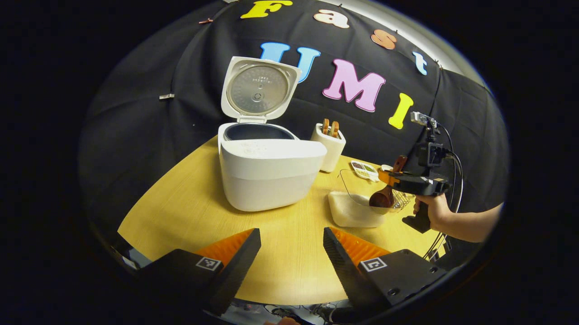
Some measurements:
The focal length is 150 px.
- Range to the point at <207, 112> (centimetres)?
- ~67.2 centimetres
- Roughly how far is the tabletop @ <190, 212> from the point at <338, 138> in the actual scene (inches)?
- ~22.9 inches
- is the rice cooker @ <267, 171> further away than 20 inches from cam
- no
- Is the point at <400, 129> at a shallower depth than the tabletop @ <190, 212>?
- no
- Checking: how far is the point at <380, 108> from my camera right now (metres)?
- ~0.690 metres
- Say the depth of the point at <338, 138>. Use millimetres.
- ~560 millimetres
